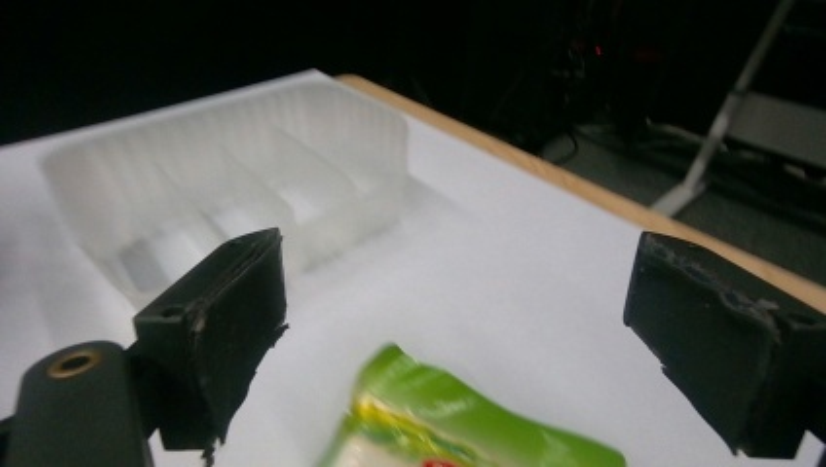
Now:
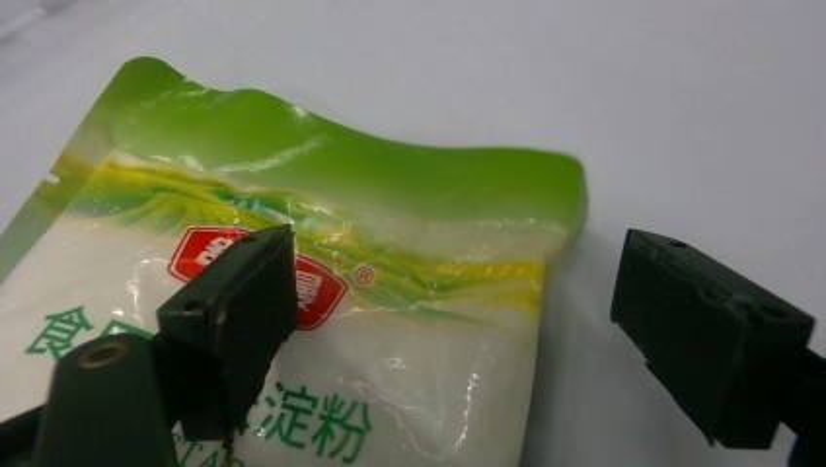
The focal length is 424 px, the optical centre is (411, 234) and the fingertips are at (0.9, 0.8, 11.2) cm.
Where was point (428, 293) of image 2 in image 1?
out of view
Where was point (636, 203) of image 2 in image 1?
out of view
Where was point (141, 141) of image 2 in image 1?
[384, 392]
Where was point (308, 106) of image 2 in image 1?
[464, 378]
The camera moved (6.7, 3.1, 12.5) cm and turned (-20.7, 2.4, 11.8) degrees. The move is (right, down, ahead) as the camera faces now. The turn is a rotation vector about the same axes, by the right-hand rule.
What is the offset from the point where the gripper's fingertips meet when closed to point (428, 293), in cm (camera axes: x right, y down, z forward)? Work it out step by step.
Same point in image 1: out of view, so can't triangulate
Depth by eye: about 10.0 cm
Right of the camera = (x - centre x) * depth / focal length = (428 - 411) * 10.0 / 424 = 0.4 cm
Down from the camera = (y - centre y) * depth / focal length = (293 - 234) * 10.0 / 424 = 1.4 cm
Offset = (right, down, depth) - fingertips = (0.4, 1.4, 10.0) - (0.9, 0.8, 11.2) = (-0.5, 0.6, -1.2) cm
Would closing now pinch that exact spot? yes
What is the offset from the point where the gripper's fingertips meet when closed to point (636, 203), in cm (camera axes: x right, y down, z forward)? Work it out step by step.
Same point in image 1: out of view, so can't triangulate
Depth by eye: about 12.7 cm
Right of the camera = (x - centre x) * depth / focal length = (636 - 411) * 12.7 / 424 = 6.7 cm
Down from the camera = (y - centre y) * depth / focal length = (203 - 234) * 12.7 / 424 = -0.9 cm
Offset = (right, down, depth) - fingertips = (6.7, -0.9, 12.7) - (0.9, 0.8, 11.2) = (5.8, -1.7, 1.5) cm
Would closing now pinch that exact spot? no
